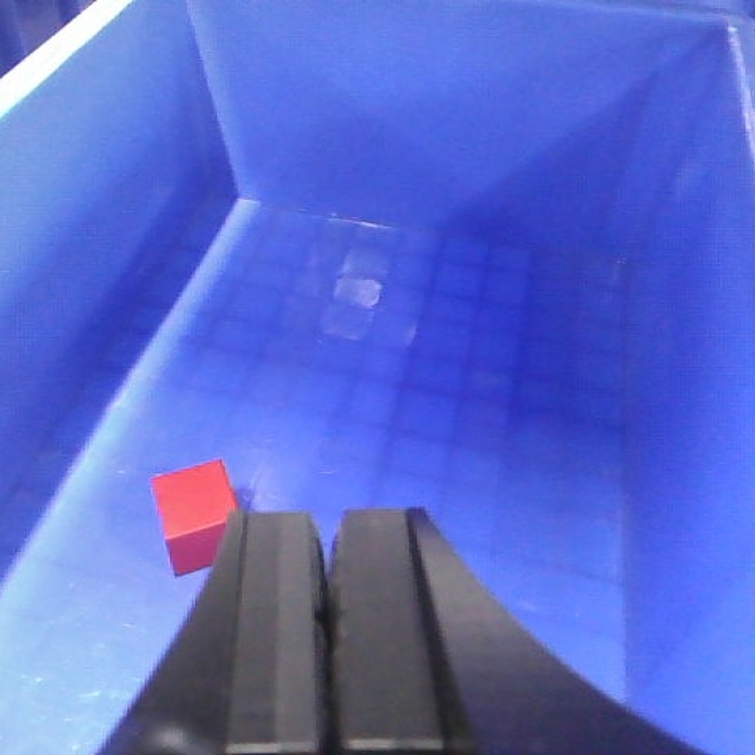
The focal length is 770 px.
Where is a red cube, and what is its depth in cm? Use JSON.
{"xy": [195, 499], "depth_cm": 35.5}
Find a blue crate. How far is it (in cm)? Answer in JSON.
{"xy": [472, 263], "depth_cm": 55.2}
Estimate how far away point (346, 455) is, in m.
0.430
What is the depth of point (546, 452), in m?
0.434
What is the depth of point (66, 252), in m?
0.419
